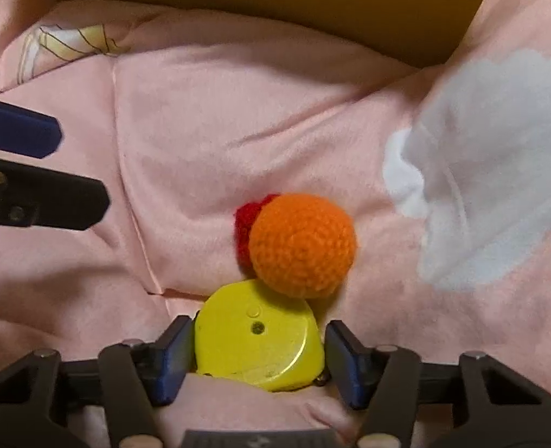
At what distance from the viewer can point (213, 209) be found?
0.189 meters

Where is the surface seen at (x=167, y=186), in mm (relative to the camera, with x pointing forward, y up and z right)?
(190, 18, -52)

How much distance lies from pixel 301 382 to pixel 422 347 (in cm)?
4.4

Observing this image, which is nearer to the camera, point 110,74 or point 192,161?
point 192,161

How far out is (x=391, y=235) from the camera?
0.172 metres

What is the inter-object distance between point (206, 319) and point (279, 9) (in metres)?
0.176

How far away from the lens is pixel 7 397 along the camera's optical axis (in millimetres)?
65

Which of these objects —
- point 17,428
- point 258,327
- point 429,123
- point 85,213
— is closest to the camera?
point 17,428

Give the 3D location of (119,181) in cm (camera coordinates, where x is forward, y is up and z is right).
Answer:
(19.0, 2.1, -7.7)

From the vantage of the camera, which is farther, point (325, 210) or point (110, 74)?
point (110, 74)

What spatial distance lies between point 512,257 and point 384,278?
0.055 metres

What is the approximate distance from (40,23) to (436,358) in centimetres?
30.5

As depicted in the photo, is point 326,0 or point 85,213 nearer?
point 85,213

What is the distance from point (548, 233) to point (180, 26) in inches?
8.67

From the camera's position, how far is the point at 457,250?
14.4cm

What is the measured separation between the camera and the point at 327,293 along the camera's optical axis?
15.5 cm

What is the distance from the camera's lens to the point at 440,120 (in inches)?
6.72

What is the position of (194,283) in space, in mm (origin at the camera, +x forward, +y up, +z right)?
(183, -27, -37)

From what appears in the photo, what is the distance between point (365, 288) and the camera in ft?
0.533

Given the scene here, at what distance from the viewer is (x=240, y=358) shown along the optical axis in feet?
0.448

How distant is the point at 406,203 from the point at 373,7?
0.348ft

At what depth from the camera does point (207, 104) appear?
0.655 ft

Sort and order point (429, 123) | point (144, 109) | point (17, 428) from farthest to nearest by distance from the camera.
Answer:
point (144, 109) > point (429, 123) > point (17, 428)
